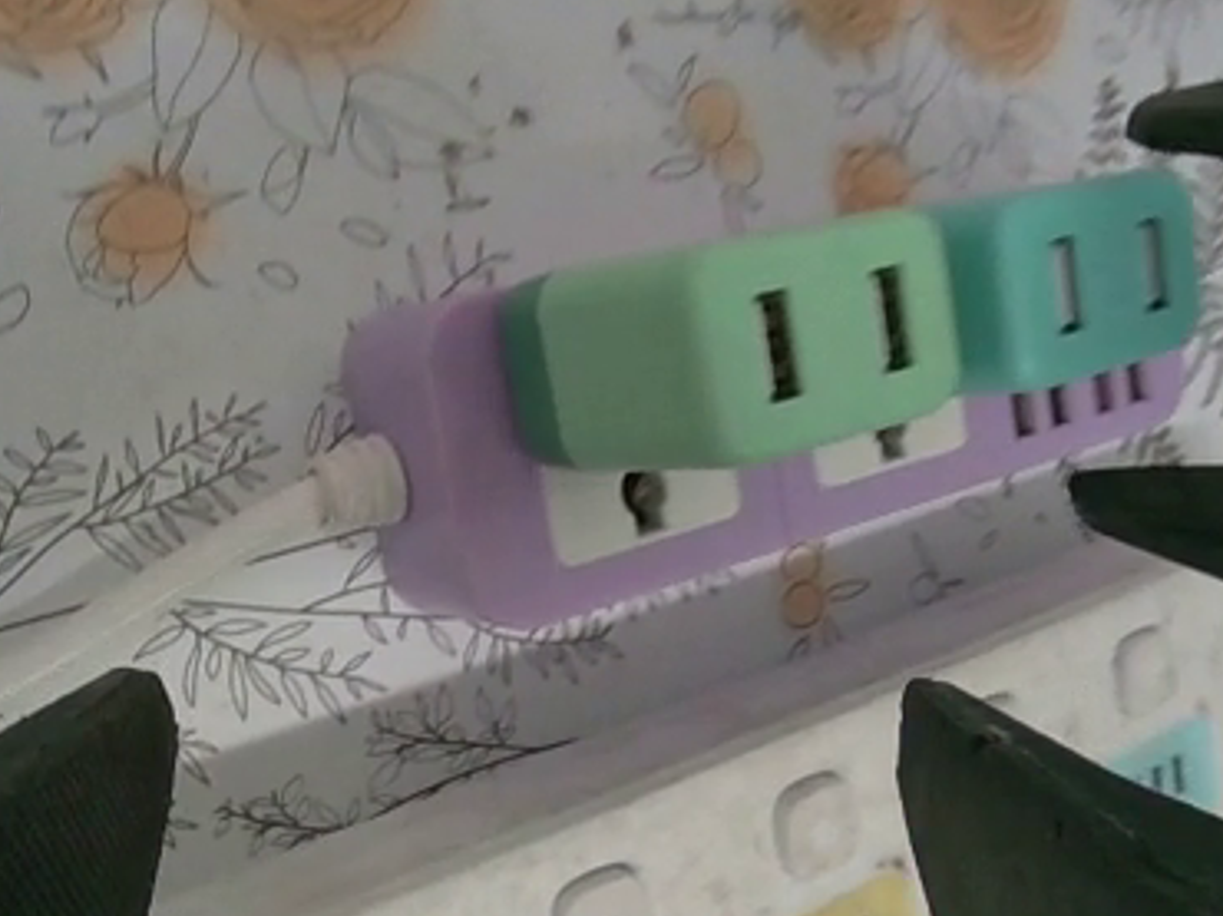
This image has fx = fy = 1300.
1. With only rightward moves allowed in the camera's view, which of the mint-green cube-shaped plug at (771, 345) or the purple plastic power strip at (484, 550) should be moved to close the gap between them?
the purple plastic power strip
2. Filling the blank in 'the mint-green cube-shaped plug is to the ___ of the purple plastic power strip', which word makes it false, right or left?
left
